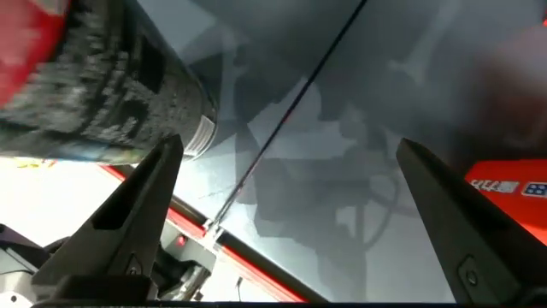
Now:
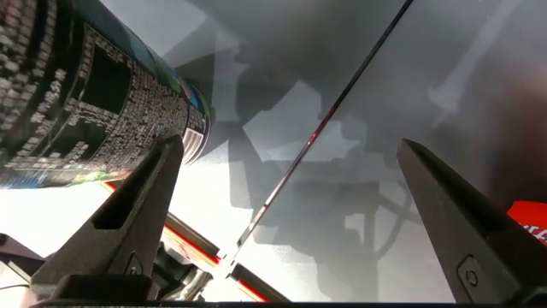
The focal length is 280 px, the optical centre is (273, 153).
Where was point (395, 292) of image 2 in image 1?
[382, 280]
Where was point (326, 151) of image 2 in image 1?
[323, 148]
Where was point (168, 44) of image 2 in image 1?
[179, 42]
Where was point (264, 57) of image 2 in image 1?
[268, 59]
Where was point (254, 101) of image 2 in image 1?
[257, 99]
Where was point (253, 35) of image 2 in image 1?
[258, 38]
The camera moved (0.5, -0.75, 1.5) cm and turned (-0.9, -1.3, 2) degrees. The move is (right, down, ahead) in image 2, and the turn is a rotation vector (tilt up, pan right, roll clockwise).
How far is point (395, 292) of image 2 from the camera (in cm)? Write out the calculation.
Match in image 1: (382, 280)
Lens distortion: small
Corrected for the turn = (382, 280) rotated by (0.9, 1.3, -2) degrees = (393, 272)
Parallax in y = 272 − 292 = -20 px
Pixels from centre = 272 − 153 = 119 px
Depth = (focal length × move down − pixels from centre × move ahead) ÷ parallax = (280 × (-0.75) − 119 × 1.5) ÷ (-20) = (-210 − 178.5) ÷ (-20) = -388.5 ÷ (-20) = 19.4 cm
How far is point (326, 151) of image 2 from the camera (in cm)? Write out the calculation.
Match in image 1: (323, 148)
Lens distortion: small
Corrected for the turn = (323, 148) rotated by (0.9, 1.3, -2) degrees = (329, 142)
Parallax in y = 142 − 151 = -9 px, too small to triangulate
Depth by eye ≈ 20.1 cm
